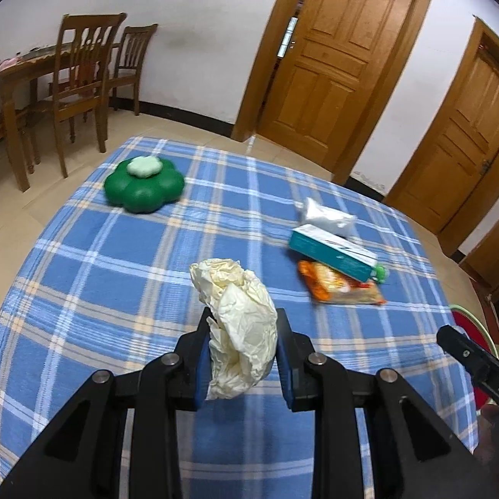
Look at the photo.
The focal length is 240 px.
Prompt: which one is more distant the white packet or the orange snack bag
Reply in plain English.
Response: Comparing how far the white packet and the orange snack bag are from the camera, the farther is the white packet.

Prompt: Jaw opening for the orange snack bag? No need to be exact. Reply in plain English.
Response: The orange snack bag has a width of 30 mm.

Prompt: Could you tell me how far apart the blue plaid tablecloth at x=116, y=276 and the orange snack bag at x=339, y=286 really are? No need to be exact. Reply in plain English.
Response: The real-world distance between the blue plaid tablecloth and the orange snack bag is approximately 200 mm.

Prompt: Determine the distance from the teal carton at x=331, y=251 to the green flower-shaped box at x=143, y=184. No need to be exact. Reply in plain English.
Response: The 3D distance between the teal carton and the green flower-shaped box comes to 202 mm.

